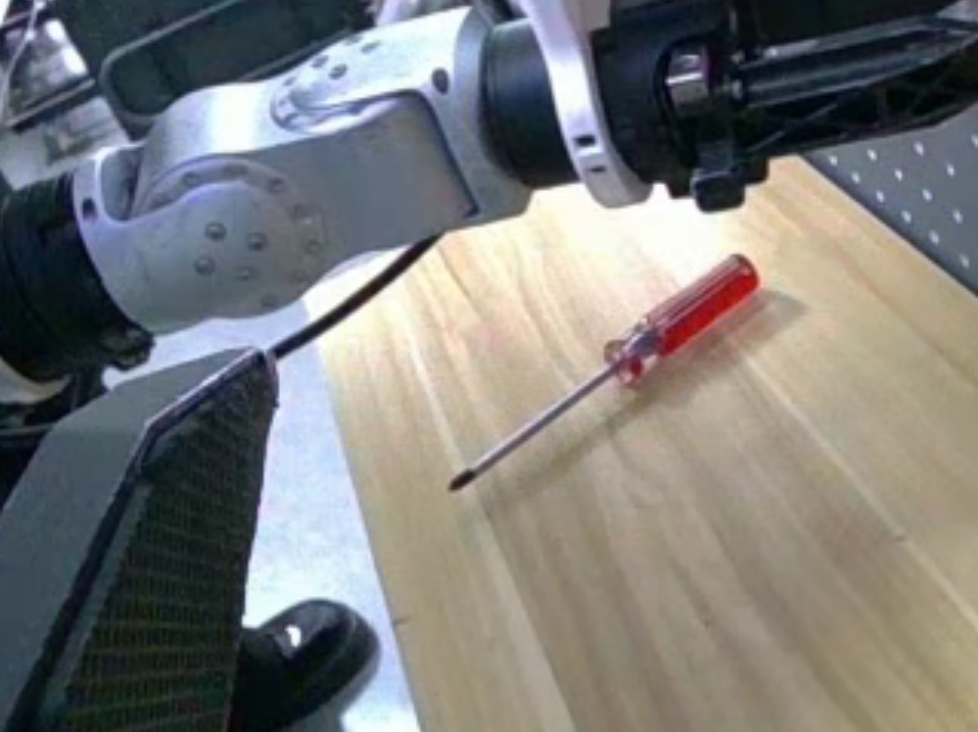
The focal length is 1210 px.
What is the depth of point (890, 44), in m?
0.32
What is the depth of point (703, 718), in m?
0.41
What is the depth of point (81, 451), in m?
0.08
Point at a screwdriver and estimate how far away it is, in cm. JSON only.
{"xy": [660, 332], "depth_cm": 56.1}
